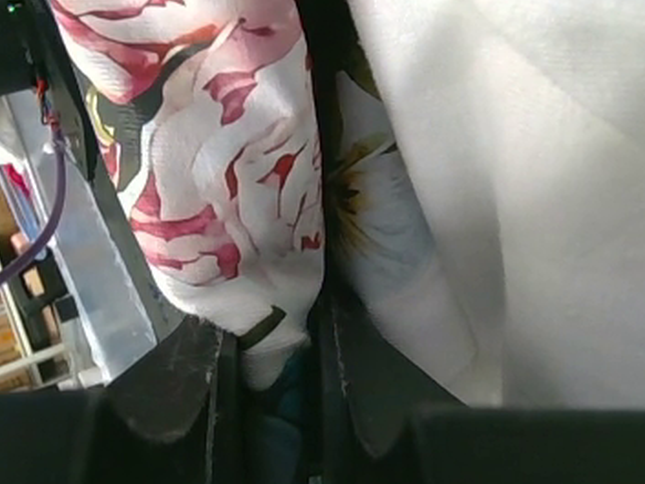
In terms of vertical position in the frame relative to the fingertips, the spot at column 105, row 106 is further up.
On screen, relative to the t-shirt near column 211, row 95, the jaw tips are lower.
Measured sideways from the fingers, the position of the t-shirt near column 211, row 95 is 0.009 metres left.
